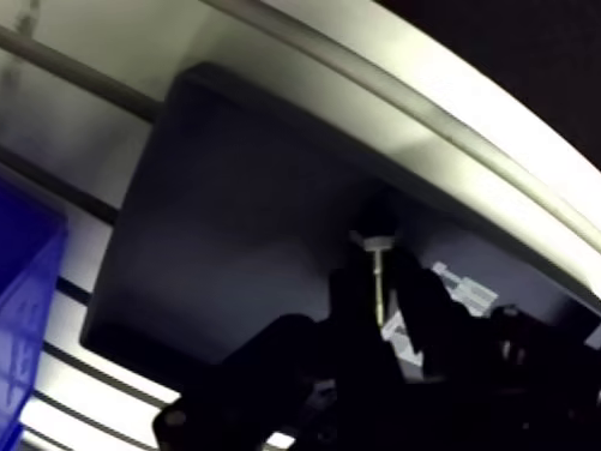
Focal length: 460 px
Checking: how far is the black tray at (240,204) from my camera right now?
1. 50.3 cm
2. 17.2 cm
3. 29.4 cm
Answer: 2
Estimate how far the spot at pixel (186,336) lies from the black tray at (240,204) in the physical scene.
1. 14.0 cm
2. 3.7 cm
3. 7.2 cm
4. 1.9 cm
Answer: 3
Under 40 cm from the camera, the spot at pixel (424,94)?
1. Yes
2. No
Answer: 1
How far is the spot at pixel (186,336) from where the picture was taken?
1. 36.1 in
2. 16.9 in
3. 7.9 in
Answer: 3
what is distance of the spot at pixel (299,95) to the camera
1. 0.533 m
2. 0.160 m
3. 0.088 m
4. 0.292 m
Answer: 2
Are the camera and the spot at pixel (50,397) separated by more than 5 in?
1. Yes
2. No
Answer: 1
